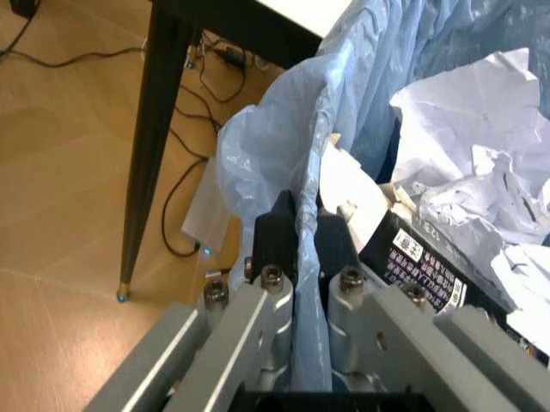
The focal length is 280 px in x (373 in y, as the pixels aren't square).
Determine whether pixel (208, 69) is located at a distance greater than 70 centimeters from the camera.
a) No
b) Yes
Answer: b
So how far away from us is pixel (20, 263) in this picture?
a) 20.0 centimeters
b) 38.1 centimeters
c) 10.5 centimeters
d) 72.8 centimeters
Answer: d
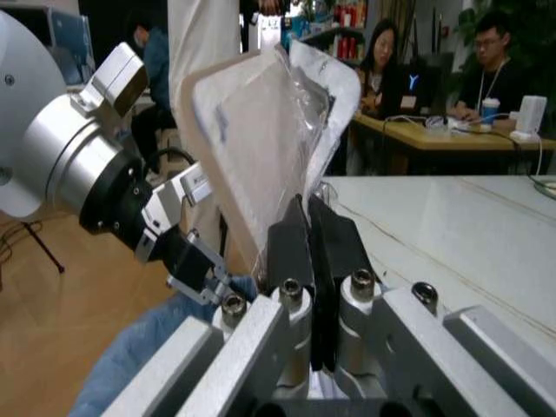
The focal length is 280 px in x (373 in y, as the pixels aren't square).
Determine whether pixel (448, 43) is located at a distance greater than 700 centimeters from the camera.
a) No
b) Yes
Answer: a
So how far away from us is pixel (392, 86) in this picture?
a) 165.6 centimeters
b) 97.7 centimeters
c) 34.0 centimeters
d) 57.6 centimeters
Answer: a
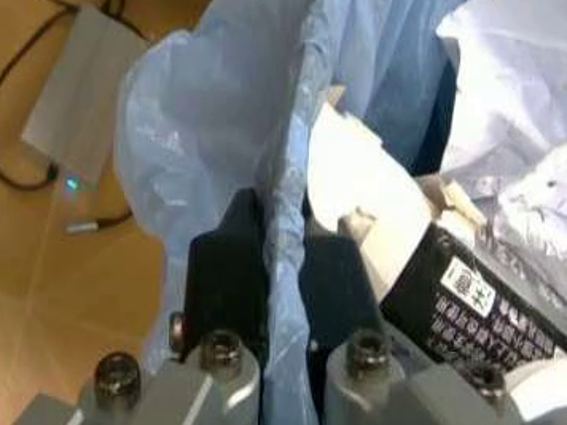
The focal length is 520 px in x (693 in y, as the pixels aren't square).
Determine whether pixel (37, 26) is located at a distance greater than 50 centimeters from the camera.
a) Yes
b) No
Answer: a
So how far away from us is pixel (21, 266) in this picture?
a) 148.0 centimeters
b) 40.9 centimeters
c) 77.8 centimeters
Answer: c
